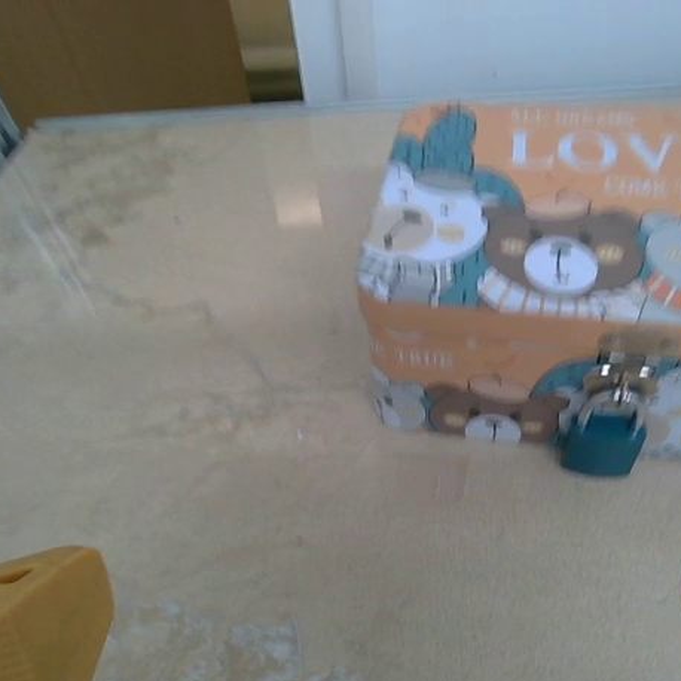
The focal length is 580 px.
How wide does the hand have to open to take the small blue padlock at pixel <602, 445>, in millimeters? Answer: 26 millimeters.
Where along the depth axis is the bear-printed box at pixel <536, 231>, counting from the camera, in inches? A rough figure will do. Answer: 8 inches.
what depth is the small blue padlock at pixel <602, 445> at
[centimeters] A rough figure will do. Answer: 20 centimeters.
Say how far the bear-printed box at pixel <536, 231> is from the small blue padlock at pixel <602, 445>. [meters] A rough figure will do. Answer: 0.08 meters.
